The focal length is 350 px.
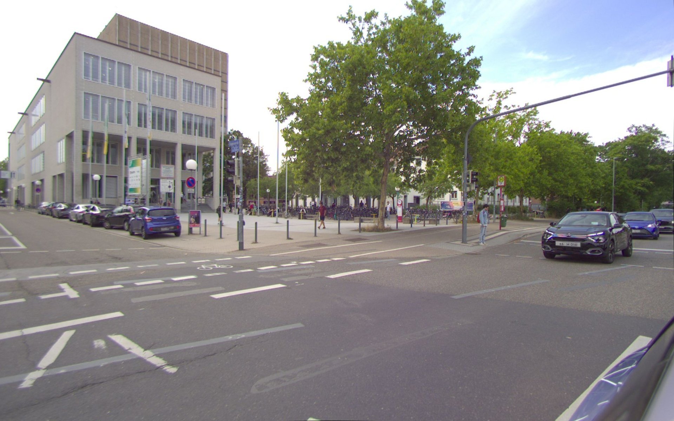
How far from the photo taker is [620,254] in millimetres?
12209

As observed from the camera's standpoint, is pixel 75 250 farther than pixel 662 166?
No

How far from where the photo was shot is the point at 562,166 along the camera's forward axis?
121ft

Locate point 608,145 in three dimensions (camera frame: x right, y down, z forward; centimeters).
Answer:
(5236, -1106, 6610)

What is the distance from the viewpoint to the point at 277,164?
1221 inches

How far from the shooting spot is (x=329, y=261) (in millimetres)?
10073

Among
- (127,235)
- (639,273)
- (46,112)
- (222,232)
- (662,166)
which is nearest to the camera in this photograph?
(639,273)

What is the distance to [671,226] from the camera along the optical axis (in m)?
23.1

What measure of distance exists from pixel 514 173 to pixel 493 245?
13.7m

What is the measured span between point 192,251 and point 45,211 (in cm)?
3912

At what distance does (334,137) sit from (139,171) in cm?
2131

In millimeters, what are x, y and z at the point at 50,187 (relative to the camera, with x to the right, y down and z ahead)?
(-39523, -2522, 48778)

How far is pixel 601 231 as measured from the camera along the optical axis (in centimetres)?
1016

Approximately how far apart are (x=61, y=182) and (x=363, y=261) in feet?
168

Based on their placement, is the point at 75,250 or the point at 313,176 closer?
the point at 75,250

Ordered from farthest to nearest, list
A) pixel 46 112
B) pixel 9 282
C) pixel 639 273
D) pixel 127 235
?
pixel 46 112, pixel 127 235, pixel 639 273, pixel 9 282

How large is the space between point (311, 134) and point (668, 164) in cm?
7263

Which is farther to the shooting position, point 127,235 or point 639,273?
point 127,235

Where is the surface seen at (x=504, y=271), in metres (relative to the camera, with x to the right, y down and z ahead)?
(4.25, 1.53, 8.60)

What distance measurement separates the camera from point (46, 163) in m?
51.6

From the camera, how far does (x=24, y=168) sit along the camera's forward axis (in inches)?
2877

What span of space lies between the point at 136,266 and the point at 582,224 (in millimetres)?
12859

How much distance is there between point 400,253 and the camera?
12144 millimetres
